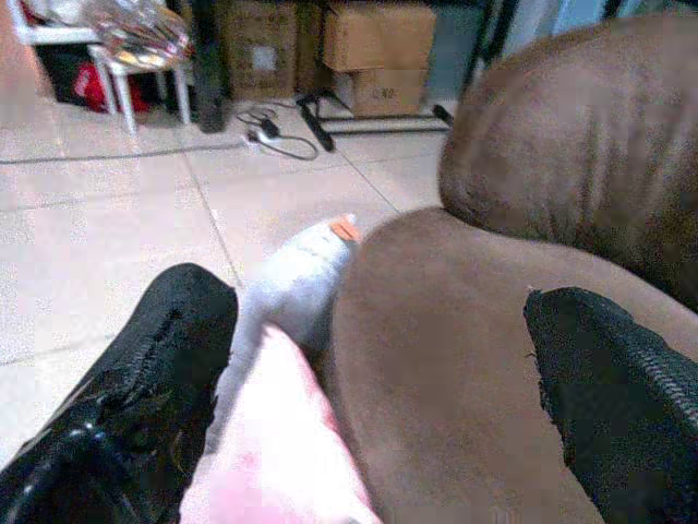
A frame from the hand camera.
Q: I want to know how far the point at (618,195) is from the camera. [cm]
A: Approximately 62.8 cm
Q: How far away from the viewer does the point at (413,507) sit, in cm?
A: Approximately 36.8 cm
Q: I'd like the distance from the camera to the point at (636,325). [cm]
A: Approximately 7.6 cm
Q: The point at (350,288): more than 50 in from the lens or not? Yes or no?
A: No
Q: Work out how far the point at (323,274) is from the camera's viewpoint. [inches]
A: Approximately 23.7 in
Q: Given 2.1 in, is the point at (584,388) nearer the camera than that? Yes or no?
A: No
